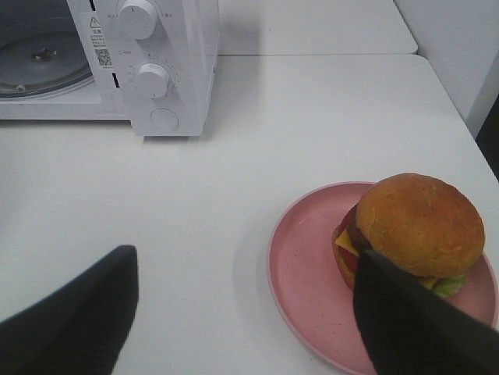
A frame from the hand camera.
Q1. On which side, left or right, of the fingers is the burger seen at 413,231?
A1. Right

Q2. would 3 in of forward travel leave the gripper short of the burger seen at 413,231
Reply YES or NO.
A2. YES

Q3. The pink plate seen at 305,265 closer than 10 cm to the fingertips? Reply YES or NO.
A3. NO

